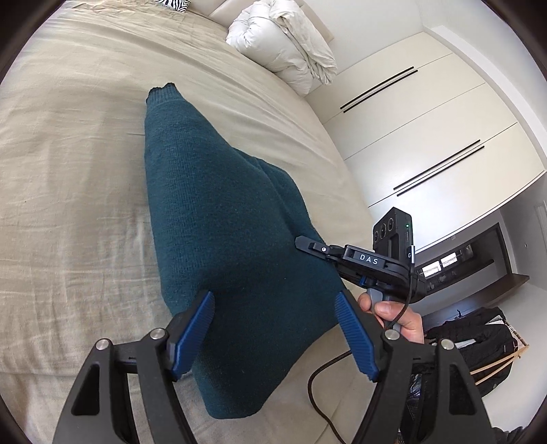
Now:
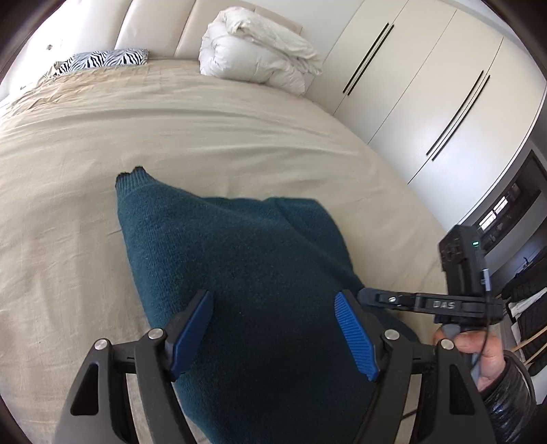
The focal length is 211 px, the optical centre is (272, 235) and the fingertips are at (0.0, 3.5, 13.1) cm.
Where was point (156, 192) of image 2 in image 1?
[186, 106]
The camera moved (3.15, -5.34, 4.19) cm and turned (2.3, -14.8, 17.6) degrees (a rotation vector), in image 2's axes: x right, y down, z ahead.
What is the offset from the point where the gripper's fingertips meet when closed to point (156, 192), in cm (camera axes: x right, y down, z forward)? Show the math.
In image 1: (186, 106)
Lens distortion: too large to triangulate
Depth: about 16.2 cm
Right of the camera: about -10.2 cm
Down from the camera: about -3.9 cm
Offset = (right, down, depth) - fingertips = (-10.2, -3.9, 16.2) - (0.0, 3.5, 13.1) = (-10.2, -7.4, 3.1) cm
Between the fingers? no
